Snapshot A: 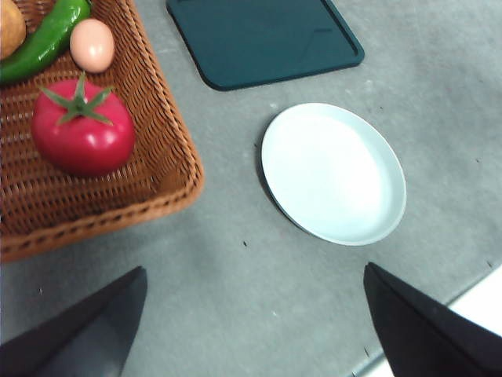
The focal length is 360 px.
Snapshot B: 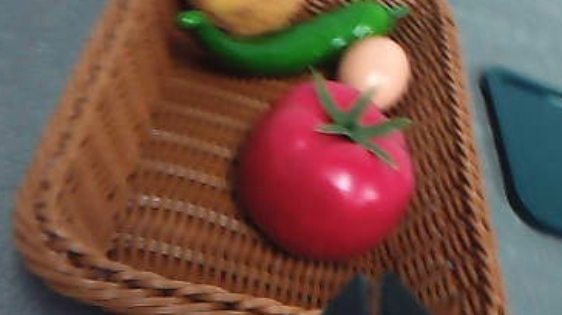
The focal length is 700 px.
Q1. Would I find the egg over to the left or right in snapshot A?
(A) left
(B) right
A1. A

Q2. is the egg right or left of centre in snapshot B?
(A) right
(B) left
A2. A

